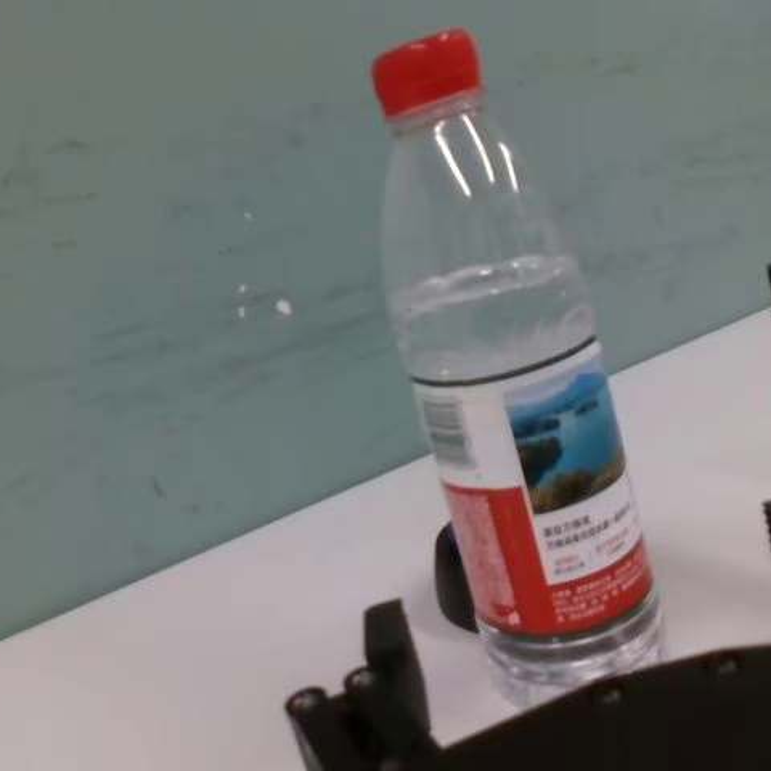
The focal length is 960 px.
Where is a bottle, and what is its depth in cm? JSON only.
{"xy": [490, 309], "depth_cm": 28.6}
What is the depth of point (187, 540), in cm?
57.1
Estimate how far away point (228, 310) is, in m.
0.57
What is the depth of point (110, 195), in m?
0.53
